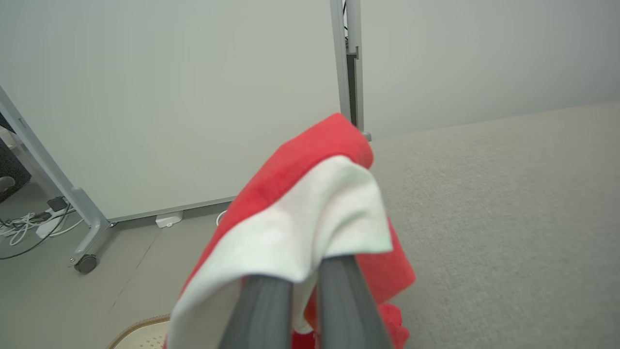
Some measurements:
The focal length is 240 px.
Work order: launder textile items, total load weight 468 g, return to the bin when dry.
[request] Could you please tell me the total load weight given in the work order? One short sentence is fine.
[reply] The total load weight given is 468 g.
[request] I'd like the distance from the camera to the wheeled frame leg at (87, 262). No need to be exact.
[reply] 774 mm
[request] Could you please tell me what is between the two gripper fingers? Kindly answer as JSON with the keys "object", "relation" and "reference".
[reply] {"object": "red and white cloth", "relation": "between", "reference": "gripper fingers"}
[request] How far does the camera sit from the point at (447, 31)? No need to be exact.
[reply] 622 mm
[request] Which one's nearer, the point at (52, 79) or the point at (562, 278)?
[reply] the point at (562, 278)
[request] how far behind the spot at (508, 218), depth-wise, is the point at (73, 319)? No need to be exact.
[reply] 387 mm
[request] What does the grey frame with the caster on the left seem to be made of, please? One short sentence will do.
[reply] The grey frame seems to be made of metal.
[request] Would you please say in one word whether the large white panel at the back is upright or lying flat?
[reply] Upright
